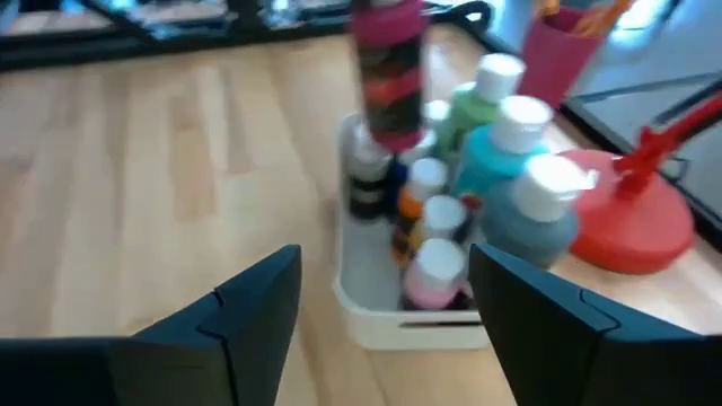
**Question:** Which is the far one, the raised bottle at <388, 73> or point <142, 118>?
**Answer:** Point <142, 118>

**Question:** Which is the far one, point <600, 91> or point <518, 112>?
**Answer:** Point <600, 91>

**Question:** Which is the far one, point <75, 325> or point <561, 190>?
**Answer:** Point <75, 325>

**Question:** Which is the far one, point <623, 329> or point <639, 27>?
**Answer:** Point <639, 27>

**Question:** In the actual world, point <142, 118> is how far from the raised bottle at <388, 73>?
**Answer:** 15.2 in

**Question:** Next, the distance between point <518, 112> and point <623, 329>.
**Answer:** 6.5 in

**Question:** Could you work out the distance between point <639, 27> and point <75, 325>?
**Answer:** 142.1 in

